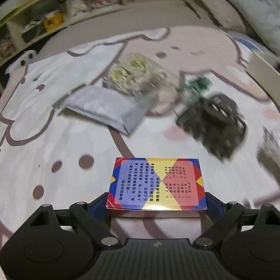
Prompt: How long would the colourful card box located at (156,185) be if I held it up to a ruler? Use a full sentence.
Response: Based on the photo, the length of the colourful card box located at (156,185) is estimated at 7.9 centimeters.

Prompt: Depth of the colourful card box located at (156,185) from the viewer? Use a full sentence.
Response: The colourful card box located at (156,185) appears at a camera distance of 13.2 centimeters.

